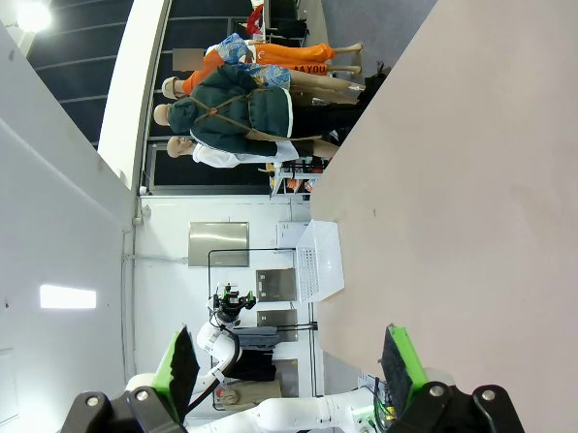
**Question:** What distance is the spot at [205, 14] from the camera at? Use m. Just the number.
**Answer:** 5.03

**Question:** Please report the distance between the lens and the spot at [242, 122]. Use m. Just the number.
**Answer:** 2.11

**Question:** Measure the spot at [205, 14] to the spot at [256, 108], straight line. Use m. Just the number.
**Answer:** 4.14

**Question:** Which has the lower depth value, the spot at [256, 108] or the spot at [130, 184]?
**Answer:** spot at [256, 108]

**Question:** I'm wondering how far the spot at [124, 226] is from the spot at [56, 361]. Use m. Just the number.
**Answer:** 2.01

